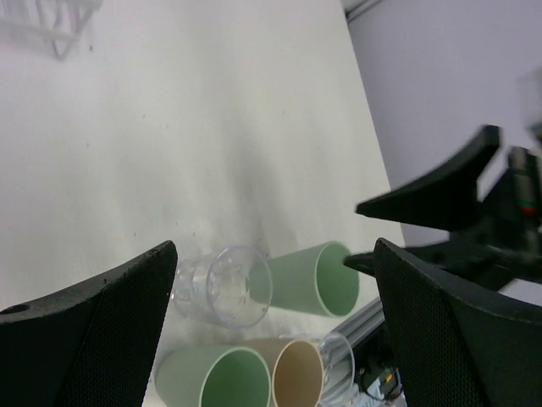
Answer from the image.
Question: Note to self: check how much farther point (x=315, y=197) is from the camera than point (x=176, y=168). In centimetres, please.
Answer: 17.9

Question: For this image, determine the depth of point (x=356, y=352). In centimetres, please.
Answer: 57.5

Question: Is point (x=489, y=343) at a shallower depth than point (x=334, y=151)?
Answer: Yep.

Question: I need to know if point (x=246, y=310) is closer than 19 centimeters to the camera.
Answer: Nope.

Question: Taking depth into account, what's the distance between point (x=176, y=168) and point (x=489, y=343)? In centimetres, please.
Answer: 38.6

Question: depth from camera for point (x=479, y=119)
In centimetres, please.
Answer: 72.3

